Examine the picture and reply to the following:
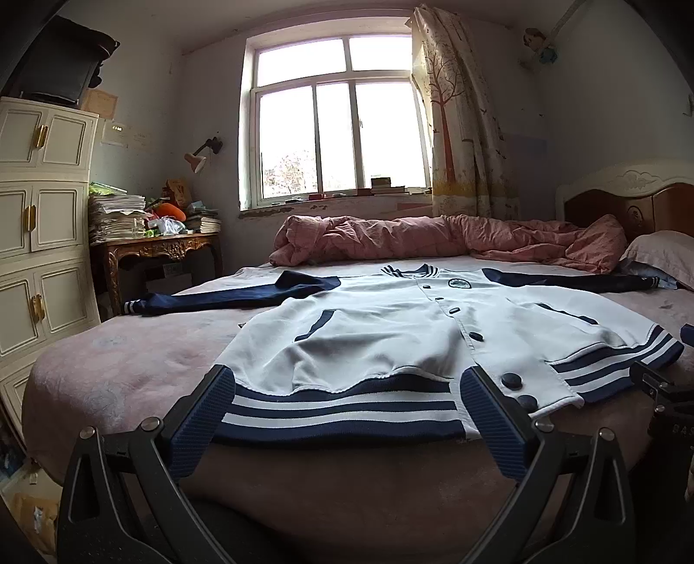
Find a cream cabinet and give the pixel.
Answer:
(39, 217)

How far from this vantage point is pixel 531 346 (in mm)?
217

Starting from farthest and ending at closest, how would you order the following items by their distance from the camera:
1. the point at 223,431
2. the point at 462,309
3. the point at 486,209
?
the point at 486,209
the point at 462,309
the point at 223,431

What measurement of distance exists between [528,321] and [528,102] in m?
2.043

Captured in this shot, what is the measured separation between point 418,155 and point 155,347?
5.908 feet

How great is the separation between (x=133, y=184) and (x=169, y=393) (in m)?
1.813

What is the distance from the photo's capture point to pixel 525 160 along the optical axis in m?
1.343

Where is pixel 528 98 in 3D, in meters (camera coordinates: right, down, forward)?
(1.363, -1.421, 1.220)

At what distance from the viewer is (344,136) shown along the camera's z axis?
1618 millimetres

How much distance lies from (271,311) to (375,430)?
0.274 m

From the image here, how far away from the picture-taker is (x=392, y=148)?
1.605m

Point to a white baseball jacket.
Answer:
(390, 329)

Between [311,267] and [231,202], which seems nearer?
[311,267]

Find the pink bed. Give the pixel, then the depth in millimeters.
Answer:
(131,368), 226 millimeters

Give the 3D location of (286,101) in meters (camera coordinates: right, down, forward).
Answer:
(-0.440, -1.409, 1.593)

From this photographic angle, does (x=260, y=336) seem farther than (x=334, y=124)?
No

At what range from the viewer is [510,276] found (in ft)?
2.112

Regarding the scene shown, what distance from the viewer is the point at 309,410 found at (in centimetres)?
16.9

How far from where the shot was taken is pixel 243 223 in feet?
5.275

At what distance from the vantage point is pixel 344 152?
164.2cm

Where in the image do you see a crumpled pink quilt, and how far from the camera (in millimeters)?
(434, 238), 1219 millimeters
